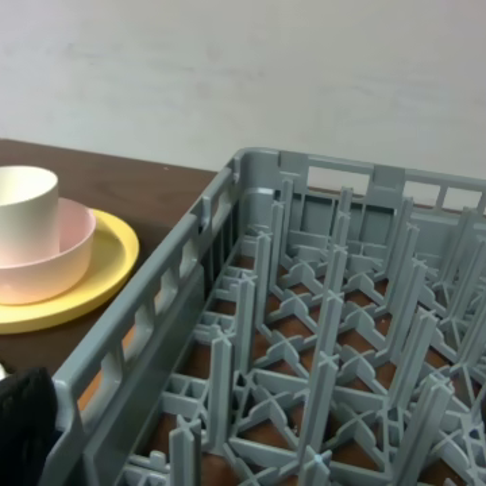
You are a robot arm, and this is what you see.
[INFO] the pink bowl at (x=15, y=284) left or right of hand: Left.
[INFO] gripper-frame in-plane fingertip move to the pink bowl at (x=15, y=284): Left by 19 cm / down by 9 cm.
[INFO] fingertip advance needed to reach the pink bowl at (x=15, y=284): 21 cm.
